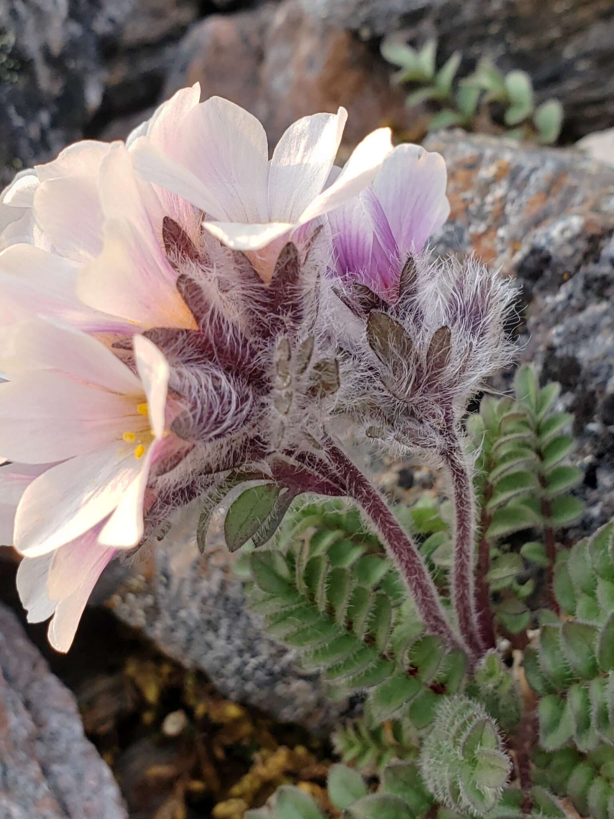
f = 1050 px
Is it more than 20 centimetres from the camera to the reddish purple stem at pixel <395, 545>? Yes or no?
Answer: No.
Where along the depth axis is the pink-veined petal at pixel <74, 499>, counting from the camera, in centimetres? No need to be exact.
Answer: 9
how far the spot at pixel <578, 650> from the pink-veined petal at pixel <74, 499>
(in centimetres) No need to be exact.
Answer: 6
